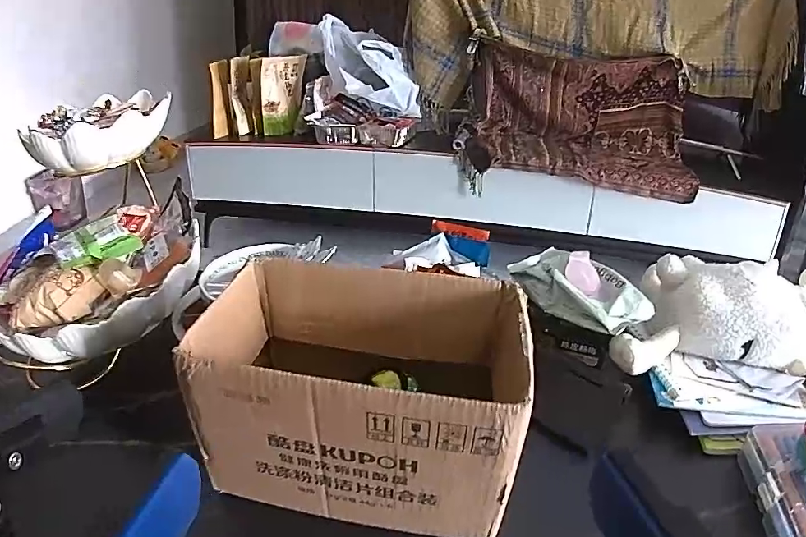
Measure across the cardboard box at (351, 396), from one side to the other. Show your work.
Real size ~ 20.4 cm
Edges: (338, 518), (365, 268)
Size in pixels = sqrt((365 - 338)**2 + (518 - 268)**2) = 251 px
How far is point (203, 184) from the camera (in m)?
1.61
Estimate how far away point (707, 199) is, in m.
1.26
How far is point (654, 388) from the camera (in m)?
0.47
